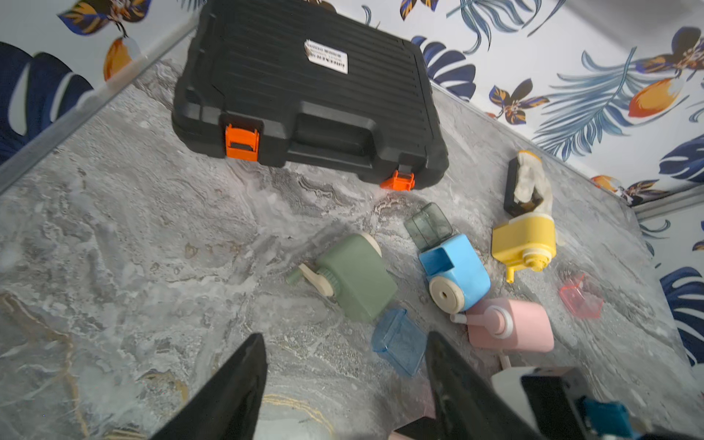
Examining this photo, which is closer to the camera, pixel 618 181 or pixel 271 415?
pixel 271 415

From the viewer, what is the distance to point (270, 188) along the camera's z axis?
333mm

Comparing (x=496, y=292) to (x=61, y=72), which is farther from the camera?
(x=496, y=292)

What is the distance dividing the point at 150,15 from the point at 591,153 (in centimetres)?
100.3

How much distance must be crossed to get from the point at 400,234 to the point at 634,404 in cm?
47.3

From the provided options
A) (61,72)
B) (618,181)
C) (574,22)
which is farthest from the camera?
(618,181)

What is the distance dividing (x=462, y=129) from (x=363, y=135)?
314mm

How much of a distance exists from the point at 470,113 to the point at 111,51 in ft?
2.19

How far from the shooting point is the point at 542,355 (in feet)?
1.25

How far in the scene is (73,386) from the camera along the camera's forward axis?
0.667 ft

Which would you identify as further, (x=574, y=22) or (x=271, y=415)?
(x=574, y=22)

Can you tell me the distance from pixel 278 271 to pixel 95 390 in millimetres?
173

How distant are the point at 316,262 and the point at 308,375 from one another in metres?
0.11

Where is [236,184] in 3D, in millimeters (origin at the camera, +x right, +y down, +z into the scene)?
(-143, -29, 319)

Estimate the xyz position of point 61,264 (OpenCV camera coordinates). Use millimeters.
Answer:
(-267, 50, 230)

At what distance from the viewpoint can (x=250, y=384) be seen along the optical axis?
8.1cm

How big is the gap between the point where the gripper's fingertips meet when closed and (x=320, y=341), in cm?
20.9

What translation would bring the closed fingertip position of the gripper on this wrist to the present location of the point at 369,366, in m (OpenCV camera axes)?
(0.026, 0.123, 0.193)

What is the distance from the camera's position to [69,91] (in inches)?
12.30

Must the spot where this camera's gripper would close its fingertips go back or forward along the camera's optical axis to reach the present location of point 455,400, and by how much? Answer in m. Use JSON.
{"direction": "back", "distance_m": 0.020}

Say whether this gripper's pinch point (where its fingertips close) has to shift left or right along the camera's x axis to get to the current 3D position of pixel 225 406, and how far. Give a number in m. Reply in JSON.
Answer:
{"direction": "left", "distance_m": 0.033}

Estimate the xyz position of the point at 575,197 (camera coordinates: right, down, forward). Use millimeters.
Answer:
(565, -25, 607)

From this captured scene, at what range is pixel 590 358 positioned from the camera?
41.3 centimetres

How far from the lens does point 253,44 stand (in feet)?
1.05

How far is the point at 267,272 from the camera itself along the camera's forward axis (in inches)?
11.41

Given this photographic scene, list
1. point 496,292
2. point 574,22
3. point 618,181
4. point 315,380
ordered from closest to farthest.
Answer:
point 315,380
point 496,292
point 574,22
point 618,181

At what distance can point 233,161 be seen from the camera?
0.33 m
